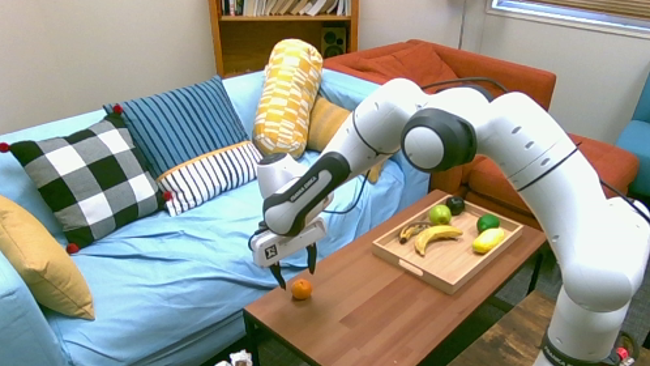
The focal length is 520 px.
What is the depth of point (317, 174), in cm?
97.9
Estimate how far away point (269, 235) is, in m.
1.224
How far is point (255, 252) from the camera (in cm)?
122.9
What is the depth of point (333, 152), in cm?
96.0
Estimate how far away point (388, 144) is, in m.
0.924
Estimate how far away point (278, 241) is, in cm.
124.5
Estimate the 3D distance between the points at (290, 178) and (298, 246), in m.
0.207
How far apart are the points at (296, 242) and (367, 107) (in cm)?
46.3
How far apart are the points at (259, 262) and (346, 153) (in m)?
0.405
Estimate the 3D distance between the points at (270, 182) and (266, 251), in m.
0.178
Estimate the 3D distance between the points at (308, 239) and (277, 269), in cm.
10.8
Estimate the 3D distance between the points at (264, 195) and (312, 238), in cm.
19.0
